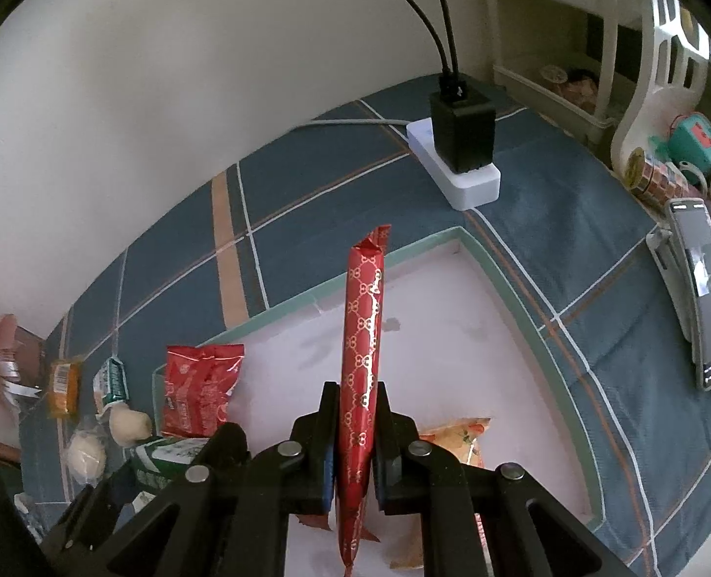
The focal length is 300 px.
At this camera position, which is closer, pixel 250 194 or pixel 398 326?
pixel 398 326

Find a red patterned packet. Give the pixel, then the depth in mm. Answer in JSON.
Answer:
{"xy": [363, 358], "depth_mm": 85}

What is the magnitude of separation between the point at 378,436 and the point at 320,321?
0.156m

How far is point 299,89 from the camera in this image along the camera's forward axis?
348 mm

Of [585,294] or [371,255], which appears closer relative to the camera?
[371,255]

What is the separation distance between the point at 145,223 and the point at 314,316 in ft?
1.193

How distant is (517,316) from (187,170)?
44.2cm

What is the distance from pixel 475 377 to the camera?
0.602ft

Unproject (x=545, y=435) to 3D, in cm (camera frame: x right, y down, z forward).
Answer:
(12.6, 9.3, 15.1)

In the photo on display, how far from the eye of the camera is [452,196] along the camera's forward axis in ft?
0.812

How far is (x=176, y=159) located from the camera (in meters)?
0.345

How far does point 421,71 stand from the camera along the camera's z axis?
0.381 m

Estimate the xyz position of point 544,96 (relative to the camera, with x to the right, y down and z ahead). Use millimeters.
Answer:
(278, -290, 312)

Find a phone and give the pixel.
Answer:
(705, 299)

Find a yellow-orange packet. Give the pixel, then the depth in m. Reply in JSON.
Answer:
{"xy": [457, 436], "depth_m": 0.138}

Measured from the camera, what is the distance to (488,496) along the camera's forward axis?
2.31 inches

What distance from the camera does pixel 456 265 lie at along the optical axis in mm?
223

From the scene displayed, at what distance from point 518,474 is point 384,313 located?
6.60 inches

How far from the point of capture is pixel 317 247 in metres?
0.272

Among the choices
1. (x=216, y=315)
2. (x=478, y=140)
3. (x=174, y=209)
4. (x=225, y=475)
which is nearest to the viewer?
(x=225, y=475)
